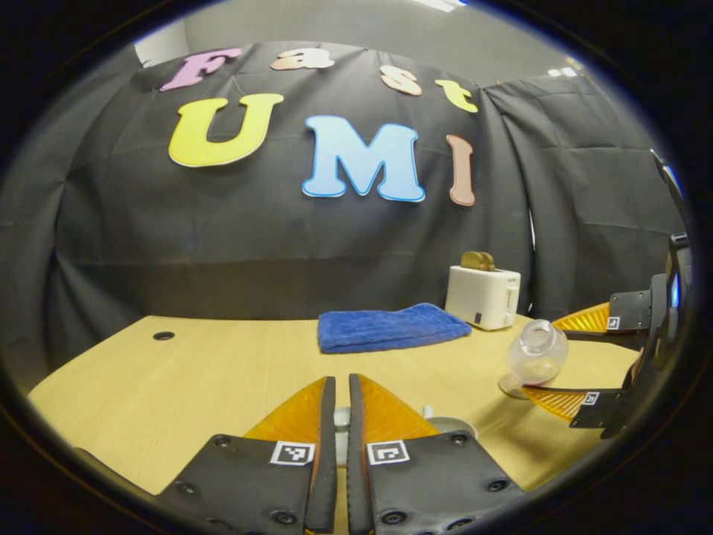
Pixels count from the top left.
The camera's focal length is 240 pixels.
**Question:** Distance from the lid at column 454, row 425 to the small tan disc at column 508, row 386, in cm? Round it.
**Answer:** Roughly 20 centimeters.

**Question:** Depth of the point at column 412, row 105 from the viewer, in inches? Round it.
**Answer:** Close to 27 inches.

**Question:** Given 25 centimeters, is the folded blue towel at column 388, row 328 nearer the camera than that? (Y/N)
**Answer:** N.

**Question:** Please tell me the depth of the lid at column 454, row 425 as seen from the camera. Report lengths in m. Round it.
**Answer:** Somewhere near 0.17 meters.

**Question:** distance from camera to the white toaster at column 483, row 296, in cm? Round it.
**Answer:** The depth is 58 centimeters.

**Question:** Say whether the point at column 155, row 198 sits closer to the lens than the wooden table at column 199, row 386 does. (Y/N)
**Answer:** N.

